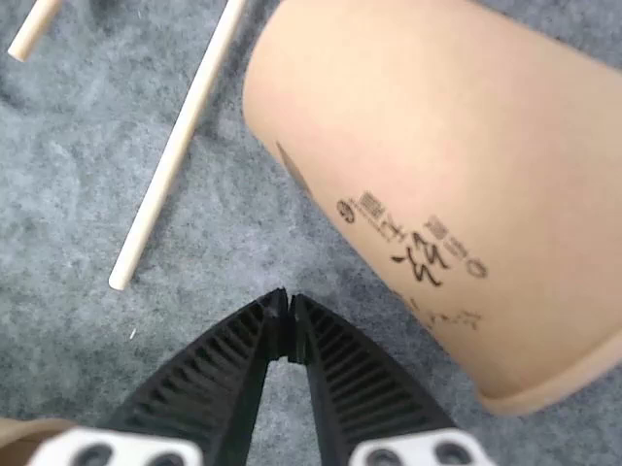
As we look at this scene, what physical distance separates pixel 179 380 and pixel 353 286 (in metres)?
0.061

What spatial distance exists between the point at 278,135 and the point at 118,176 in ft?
0.229

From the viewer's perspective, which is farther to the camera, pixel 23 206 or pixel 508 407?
pixel 23 206

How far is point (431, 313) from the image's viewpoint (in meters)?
0.089

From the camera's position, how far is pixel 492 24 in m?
0.081

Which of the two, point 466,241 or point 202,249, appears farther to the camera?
point 202,249

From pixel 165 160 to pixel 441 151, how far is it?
0.305 ft

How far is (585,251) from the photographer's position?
0.068 metres

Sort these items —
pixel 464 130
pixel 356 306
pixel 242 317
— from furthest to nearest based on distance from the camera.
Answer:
pixel 356 306
pixel 242 317
pixel 464 130

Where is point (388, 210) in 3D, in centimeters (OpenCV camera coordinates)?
(1.3, -0.5, 8.5)

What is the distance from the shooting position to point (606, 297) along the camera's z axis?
0.066 meters

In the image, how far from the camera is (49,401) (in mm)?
137

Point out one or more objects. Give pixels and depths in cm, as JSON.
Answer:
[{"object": "chopstick", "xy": [175, 154], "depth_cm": 13.8}]

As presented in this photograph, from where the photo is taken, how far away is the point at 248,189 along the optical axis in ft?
0.457

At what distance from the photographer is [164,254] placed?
0.139 metres

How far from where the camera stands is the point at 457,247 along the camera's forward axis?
0.258 feet

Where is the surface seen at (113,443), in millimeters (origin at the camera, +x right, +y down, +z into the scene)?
(-33, 34, 70)

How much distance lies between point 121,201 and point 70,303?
36mm
